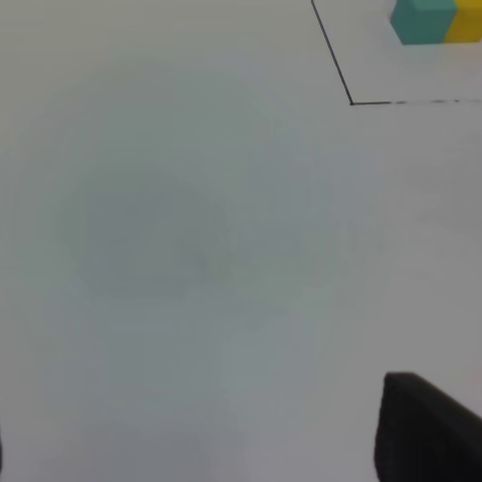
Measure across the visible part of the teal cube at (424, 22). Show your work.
Actual size: about 5.6 cm
Opposite edges: (391, 22), (452, 22)
Size in the image = 452 - 391 = 61 px
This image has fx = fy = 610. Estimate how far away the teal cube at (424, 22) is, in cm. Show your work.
Depth = focal length * actual size / size in the image = 610 * 5.6 / 61 = 56.0 cm
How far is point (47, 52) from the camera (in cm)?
55.3
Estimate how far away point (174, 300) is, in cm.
40.4
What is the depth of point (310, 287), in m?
0.414
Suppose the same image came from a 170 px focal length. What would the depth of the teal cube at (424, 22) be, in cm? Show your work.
Depth = focal length * actual size / size in the image = 170 * 5.6 / 61 = 15.6 cm
